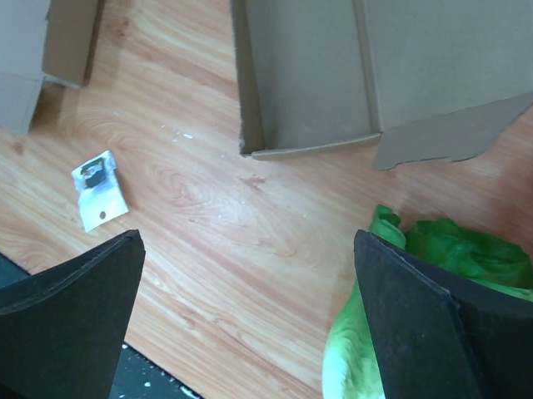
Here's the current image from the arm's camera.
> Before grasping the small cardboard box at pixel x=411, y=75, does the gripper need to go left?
No.
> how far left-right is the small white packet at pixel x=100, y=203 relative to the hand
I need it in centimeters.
Left 13.5 cm.
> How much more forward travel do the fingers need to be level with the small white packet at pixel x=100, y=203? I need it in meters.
0.131 m.
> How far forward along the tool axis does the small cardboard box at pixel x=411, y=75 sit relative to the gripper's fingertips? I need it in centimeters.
16.4 cm.
